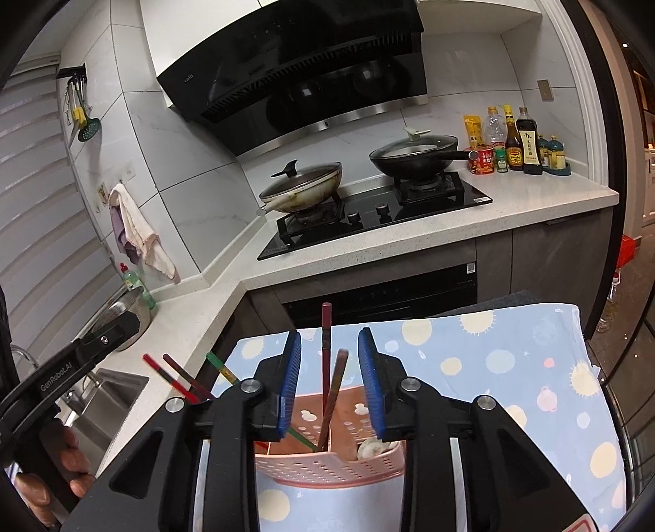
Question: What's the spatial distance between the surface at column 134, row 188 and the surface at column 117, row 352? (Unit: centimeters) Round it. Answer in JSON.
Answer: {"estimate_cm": 56}

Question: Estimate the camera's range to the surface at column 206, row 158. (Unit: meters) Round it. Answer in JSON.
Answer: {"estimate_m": 0.86}

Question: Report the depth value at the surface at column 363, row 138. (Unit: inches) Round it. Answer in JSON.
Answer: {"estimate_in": 39}

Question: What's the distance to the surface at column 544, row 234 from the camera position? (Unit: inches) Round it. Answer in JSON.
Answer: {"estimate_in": 21}

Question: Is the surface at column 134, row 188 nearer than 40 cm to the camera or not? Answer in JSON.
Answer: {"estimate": false}

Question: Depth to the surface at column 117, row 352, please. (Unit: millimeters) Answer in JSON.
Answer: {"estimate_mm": 621}

